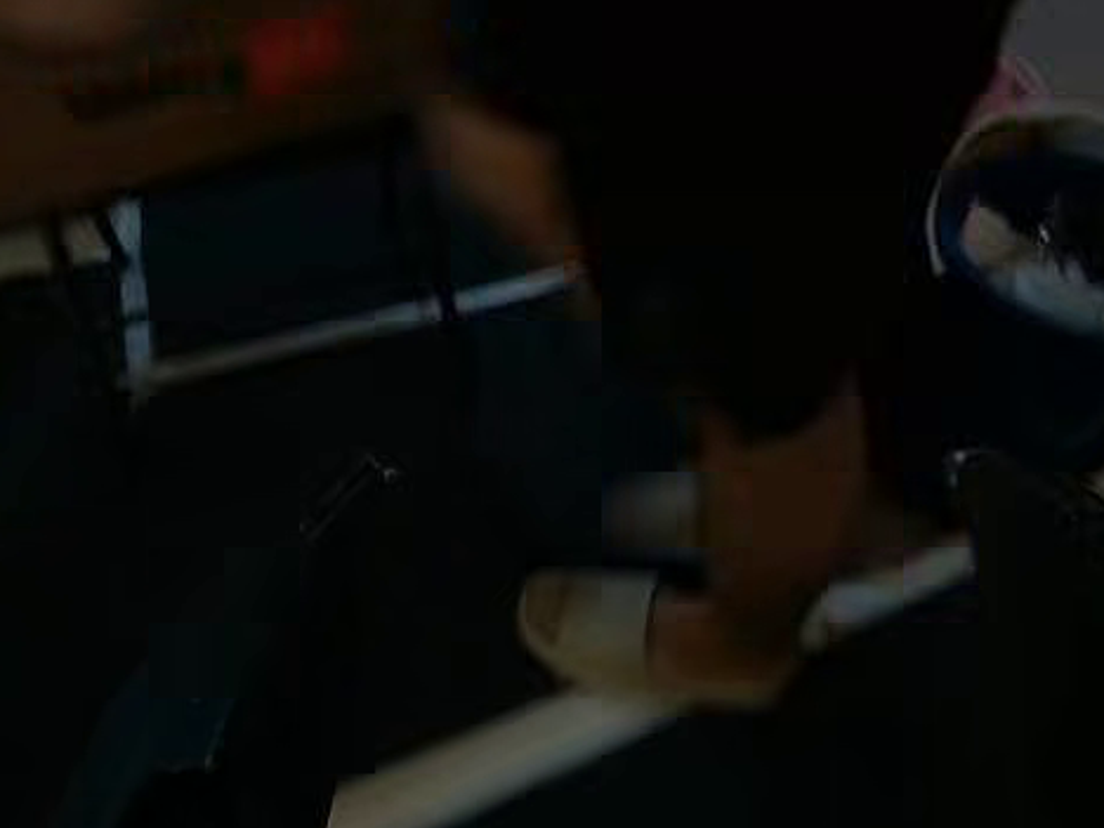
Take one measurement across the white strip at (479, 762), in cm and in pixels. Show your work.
Actual size ≈ 6.8 cm
Endpoints: (467, 734), (499, 805)
Apparent size = √((499 - 467)² + (805 - 734)²) = 78 px
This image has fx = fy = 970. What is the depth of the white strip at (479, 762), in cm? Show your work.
Distance = focal length · actual size / apparent size = 970 · 6.8 / 78 = 84.6 cm
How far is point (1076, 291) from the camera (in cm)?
92.9
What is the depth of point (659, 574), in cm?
100.9
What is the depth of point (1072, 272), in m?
1.005
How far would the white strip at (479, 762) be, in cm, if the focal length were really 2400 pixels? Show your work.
Distance = focal length · actual size / apparent size = 2400 · 6.8 / 78 = 209.2 cm
